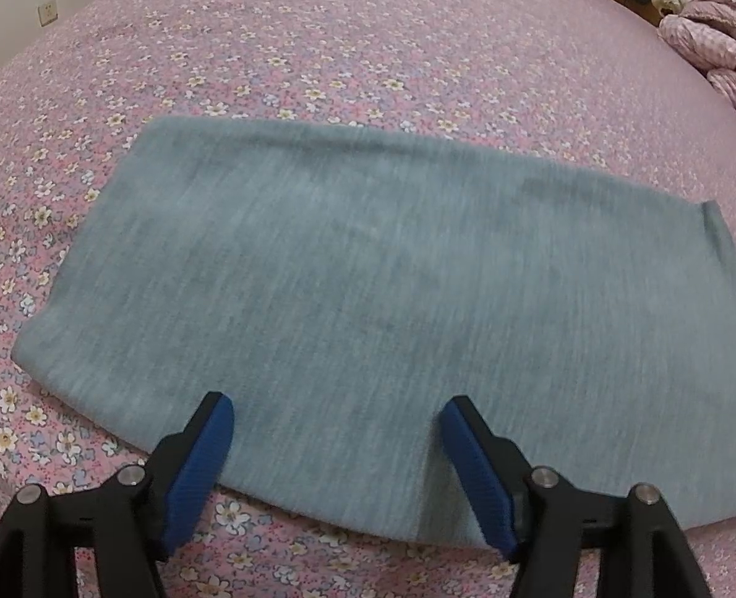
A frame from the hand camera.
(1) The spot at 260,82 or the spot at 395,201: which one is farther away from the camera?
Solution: the spot at 260,82
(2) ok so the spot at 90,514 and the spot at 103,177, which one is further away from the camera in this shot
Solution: the spot at 103,177
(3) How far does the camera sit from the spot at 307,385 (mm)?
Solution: 123 millimetres
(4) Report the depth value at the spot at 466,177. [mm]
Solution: 169 millimetres
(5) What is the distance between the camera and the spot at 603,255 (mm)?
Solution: 166 millimetres
